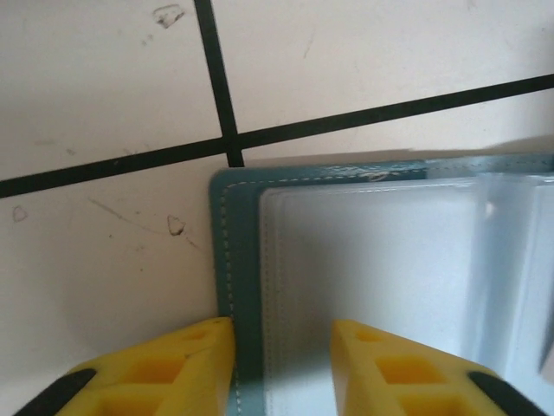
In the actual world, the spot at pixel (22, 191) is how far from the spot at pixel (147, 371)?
approx. 50mm
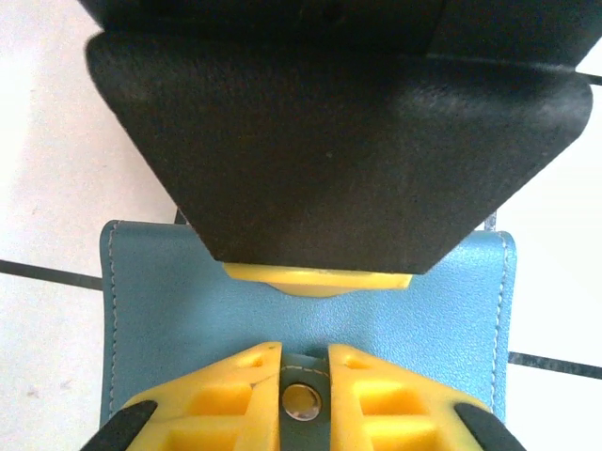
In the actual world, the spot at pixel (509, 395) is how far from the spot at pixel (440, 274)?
approx. 52mm
